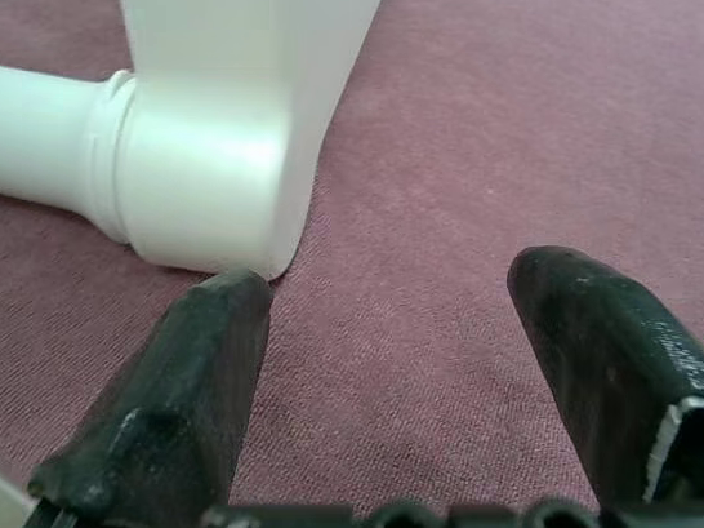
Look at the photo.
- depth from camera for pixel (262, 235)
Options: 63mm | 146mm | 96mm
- 146mm
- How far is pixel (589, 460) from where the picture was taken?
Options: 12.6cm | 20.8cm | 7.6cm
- 7.6cm
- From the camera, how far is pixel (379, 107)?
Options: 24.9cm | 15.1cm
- 24.9cm
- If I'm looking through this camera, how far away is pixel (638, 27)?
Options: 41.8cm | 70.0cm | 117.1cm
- 41.8cm
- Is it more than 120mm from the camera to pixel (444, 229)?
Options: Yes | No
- Yes
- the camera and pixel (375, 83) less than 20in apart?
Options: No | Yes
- Yes
